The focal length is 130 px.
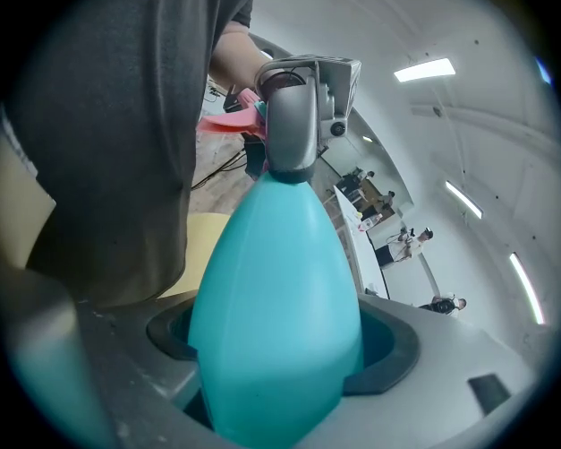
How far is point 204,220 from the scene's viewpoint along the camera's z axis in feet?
1.559

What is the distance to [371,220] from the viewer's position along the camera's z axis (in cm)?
122.1

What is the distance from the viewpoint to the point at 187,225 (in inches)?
16.57

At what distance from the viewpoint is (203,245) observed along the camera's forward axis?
42.4 centimetres

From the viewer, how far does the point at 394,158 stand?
333.5 centimetres

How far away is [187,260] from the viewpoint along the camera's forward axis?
36.4cm
